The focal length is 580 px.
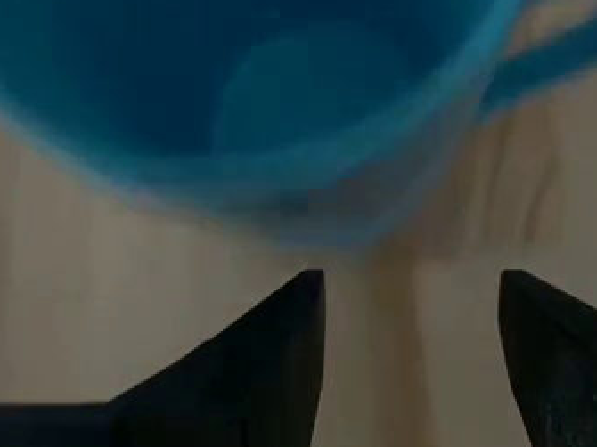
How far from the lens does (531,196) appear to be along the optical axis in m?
0.156

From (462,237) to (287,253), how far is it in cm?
4.9

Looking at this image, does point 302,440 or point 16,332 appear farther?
point 16,332

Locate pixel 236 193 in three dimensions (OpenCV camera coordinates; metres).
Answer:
(-0.007, -0.004, 0.072)

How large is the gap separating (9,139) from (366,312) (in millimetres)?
123

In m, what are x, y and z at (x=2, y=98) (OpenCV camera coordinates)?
(-0.039, -0.017, 0.081)

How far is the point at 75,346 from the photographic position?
17.1cm

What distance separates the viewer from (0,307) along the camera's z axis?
0.582 feet

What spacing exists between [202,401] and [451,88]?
0.155 ft

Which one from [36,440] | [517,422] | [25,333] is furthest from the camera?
[25,333]

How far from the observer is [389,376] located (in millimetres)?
153

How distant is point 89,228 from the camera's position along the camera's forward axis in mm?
178

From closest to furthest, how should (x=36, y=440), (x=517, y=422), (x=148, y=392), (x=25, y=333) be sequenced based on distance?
(x=36, y=440)
(x=148, y=392)
(x=517, y=422)
(x=25, y=333)

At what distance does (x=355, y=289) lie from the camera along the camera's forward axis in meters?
0.160

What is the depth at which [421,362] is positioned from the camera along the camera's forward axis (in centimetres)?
15.3

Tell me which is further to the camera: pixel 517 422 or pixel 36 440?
pixel 517 422

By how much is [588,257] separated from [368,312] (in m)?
0.062

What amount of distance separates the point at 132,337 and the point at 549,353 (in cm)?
12.1

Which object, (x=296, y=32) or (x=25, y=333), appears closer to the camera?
(x=296, y=32)

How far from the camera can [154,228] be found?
0.571 ft

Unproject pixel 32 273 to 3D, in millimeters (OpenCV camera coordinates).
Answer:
(-76, 14, 178)

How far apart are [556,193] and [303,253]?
0.241 feet

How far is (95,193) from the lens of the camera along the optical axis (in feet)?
0.590
